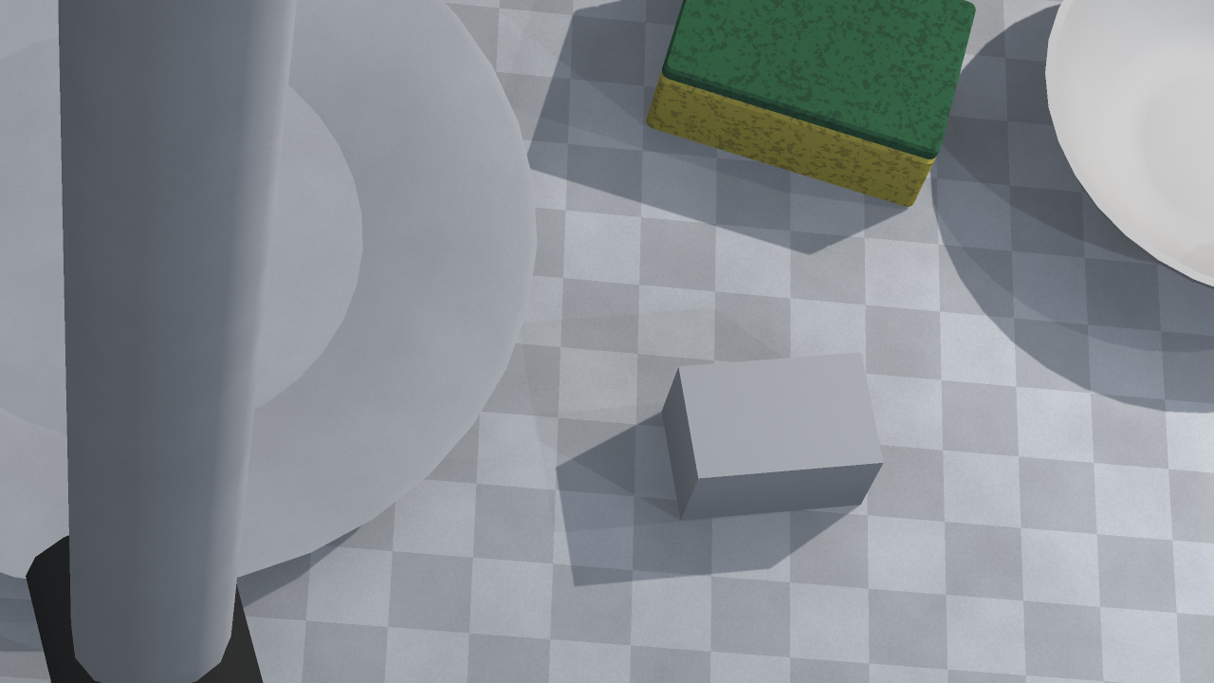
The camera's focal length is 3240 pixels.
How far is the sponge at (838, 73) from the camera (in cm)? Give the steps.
Real size ~ 9.2 cm
Endpoints: (676, 23), (949, 108)
Size in the image = sqrt((949 - 676)**2 + (108 - 23)**2) = 286 px
Distance from the camera = focal length * real size / size in the image = 3240 * 9.2 / 286 = 104.2 cm
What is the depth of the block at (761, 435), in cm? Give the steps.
Real size ~ 6.5 cm
Endpoints: (667, 444), (875, 426)
Size in the image = sqrt((875 - 667)**2 + (444 - 426)**2) = 209 px
Distance from the camera = focal length * real size / size in the image = 3240 * 6.5 / 209 = 100.8 cm
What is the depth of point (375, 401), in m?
0.996
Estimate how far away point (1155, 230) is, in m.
1.066
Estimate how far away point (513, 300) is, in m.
1.011
